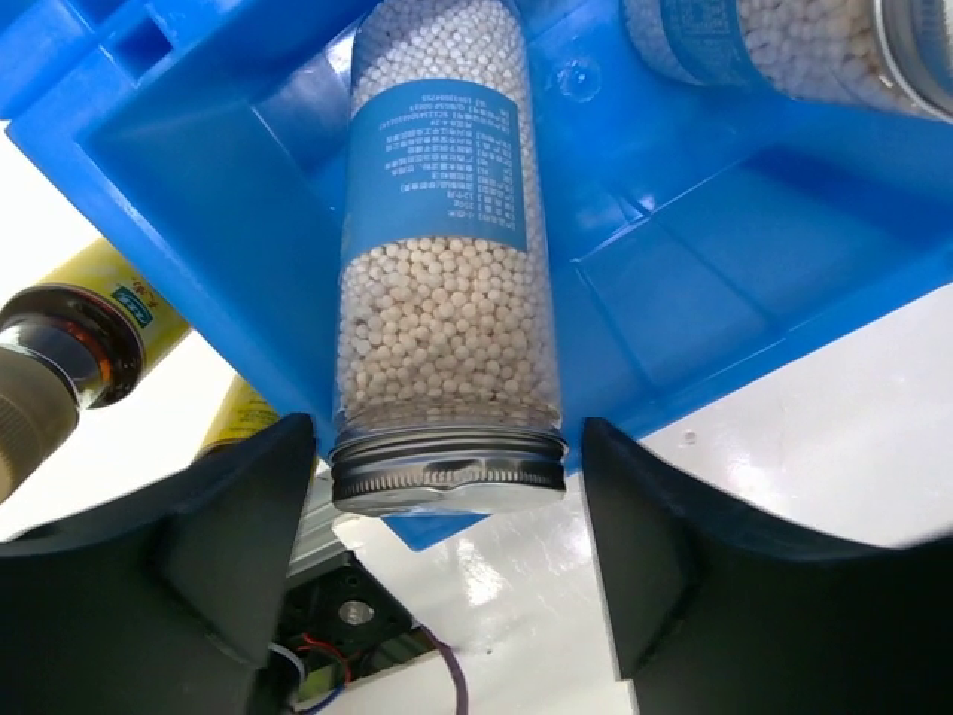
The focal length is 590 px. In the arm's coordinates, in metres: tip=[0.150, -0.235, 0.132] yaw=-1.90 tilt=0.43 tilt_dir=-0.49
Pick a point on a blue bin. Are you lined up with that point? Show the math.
Blue bin: pixel (733, 230)
Where the gripper would land: (444, 428)
Error right in the picture ≈ 0.103 m
Error up in the picture ≈ 0.032 m
Picture right, in the arm's axes = (cos(yaw), sin(yaw)) = (cos(-1.90), sin(-1.90)) = (-0.323, -0.946)
Picture up, in the arm's axes = (-sin(yaw), cos(yaw)) = (0.946, -0.323)
Move = error right × picture right + error up × picture up = 0.103 × (-0.323, -0.946) + 0.032 × (0.946, -0.323) = (-0.003, -0.108) m
Goal = tip + move = (0.150, -0.235) + (-0.003, -0.108) = (0.147, -0.343) m
Distance to move = √((-0.003)² + (-0.108)²) = 0.108 m
Lined up (within 0.02 m)? 0.108 ≥ 0.02, so no
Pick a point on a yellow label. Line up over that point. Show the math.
Yellow label: pixel (97, 268)
Where the gripper would land: (444, 428)
Error right in the picture ≈ -0.096 m
Error up in the picture ≈ 0.033 m
Picture right, in the arm's axes = (cos(yaw), sin(yaw)) = (cos(-1.90), sin(-1.90)) = (-0.323, -0.946)
Picture up, in the arm's axes = (-sin(yaw), cos(yaw)) = (0.946, -0.323)
Move = error right × picture right + error up × picture up = -0.096 × (-0.323, -0.946) + 0.033 × (0.946, -0.323) = (0.062, 0.080) m
Goal = tip + move = (0.150, -0.235) + (0.062, 0.080) = (0.212, -0.155) m
Distance to move = √(0.062² + 0.080²) = 0.101 m
Lined up before moving (within 0.02 m)? 0.101 ≥ 0.02, so no
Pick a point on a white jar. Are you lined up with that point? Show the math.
White jar: pixel (448, 379)
Where the gripper would land: (444, 428)
Error right in the picture ≈ 0.001 m
Error up in the picture ≈ 0.019 m
Picture right, in the arm's axes = (cos(yaw), sin(yaw)) = (cos(-1.90), sin(-1.90)) = (-0.323, -0.946)
Picture up, in the arm's axes = (-sin(yaw), cos(yaw)) = (0.946, -0.323)
Move = error right × picture right + error up × picture up = 0.001 × (-0.323, -0.946) + 0.019 × (0.946, -0.323) = (0.018, -0.007) m
Goal = tip + move = (0.150, -0.235) + (0.018, -0.007) = (0.168, -0.242) m
Distance to move = √(0.018² + (-0.007)²) = 0.019 m
Lined up (within 0.02 m)? 0.019 < 0.02, so yes
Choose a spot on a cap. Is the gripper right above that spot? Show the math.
Cap: pixel (37, 402)
Where the gripper would land: (444, 428)
Error right in the picture ≈ -0.089 m
Error up in the picture ≈ 0.017 m
Picture right, in the arm's axes = (cos(yaw), sin(yaw)) = (cos(-1.90), sin(-1.90)) = (-0.323, -0.946)
Picture up, in the arm's axes = (-sin(yaw), cos(yaw)) = (0.946, -0.323)
Move = error right × picture right + error up × picture up = -0.089 × (-0.323, -0.946) + 0.017 × (0.946, -0.323) = (0.045, 0.079) m
Goal = tip + move = (0.150, -0.235) + (0.045, 0.079) = (0.195, -0.156) m
Distance to move = √(0.045² + 0.079²) = 0.091 m
Lined up (within 0.02 m)? 0.091 ≥ 0.02, so no
